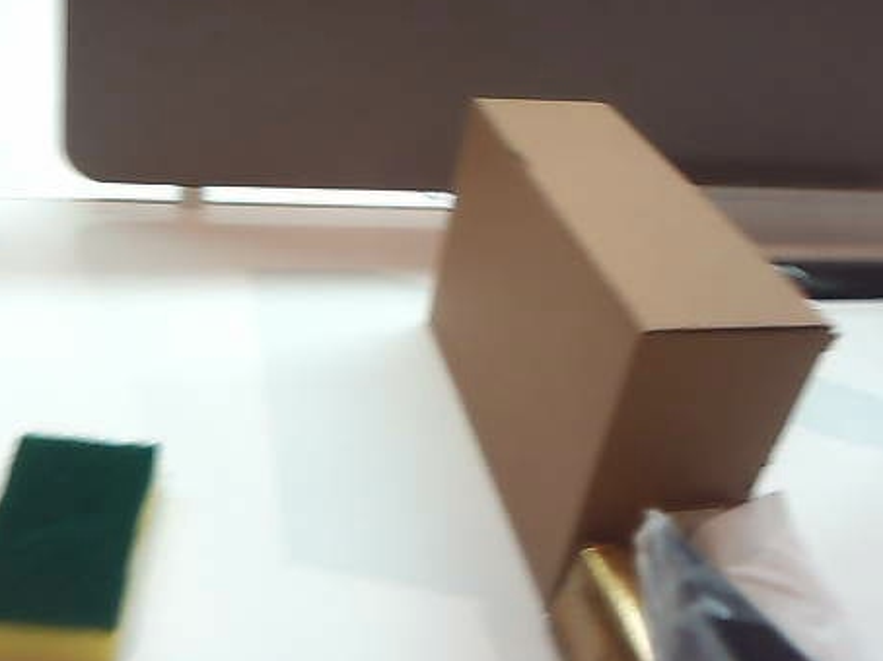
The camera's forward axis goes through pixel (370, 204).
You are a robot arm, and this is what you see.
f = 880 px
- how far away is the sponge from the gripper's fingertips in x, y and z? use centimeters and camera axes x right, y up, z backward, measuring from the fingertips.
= [-13.0, -12.5, -27.9]
